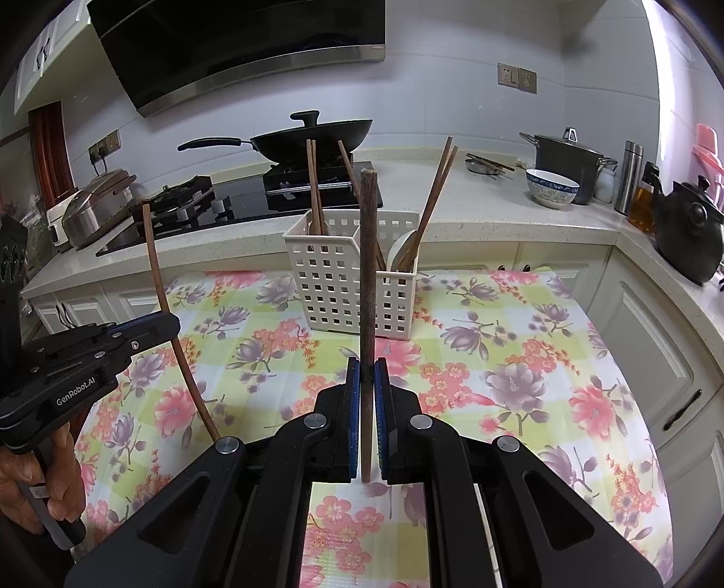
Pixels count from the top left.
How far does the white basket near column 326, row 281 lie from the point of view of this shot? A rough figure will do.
326 mm
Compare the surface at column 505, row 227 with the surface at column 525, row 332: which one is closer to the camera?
the surface at column 525, row 332
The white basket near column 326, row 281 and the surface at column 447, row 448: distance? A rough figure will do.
275 mm
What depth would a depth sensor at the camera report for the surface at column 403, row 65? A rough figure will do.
688 mm
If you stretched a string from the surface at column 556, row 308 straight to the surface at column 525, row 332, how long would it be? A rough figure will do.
99 mm
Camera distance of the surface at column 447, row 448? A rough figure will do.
66 mm
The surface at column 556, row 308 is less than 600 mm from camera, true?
yes
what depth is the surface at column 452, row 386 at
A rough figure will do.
300 mm
